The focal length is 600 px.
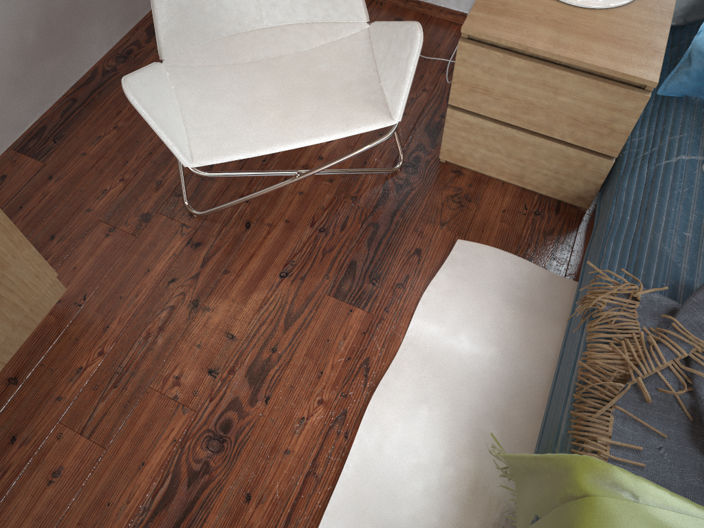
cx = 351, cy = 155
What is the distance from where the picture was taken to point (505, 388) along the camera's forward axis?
136 cm

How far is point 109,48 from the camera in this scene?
6.82ft

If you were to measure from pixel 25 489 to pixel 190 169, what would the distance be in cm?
75

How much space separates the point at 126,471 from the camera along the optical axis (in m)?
1.27

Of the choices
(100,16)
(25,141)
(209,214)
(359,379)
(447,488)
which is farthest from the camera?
(100,16)

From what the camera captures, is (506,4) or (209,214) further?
(209,214)

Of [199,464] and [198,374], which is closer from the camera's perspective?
[199,464]

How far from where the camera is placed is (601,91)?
1.31 metres

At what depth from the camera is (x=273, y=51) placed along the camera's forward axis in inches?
66.1

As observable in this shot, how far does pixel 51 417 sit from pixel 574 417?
111cm

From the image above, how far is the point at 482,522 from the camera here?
1.20 metres

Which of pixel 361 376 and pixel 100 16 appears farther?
pixel 100 16

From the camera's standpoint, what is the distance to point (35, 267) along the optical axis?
4.04 feet

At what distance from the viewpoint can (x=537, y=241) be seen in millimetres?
1599

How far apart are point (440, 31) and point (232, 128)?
98 centimetres

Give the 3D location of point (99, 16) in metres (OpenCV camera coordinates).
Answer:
(-0.84, -0.46, 1.99)

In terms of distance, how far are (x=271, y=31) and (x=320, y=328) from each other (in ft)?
2.72

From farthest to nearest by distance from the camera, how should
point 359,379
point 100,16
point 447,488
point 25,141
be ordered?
point 100,16, point 25,141, point 359,379, point 447,488

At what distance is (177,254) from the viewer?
1.59 metres

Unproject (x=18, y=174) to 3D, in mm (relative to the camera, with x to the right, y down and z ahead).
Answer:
(-978, 58, 1757)

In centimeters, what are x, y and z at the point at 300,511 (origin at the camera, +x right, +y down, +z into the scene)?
(-10, 73, 122)

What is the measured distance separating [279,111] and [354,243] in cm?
41

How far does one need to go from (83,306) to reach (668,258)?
136 centimetres
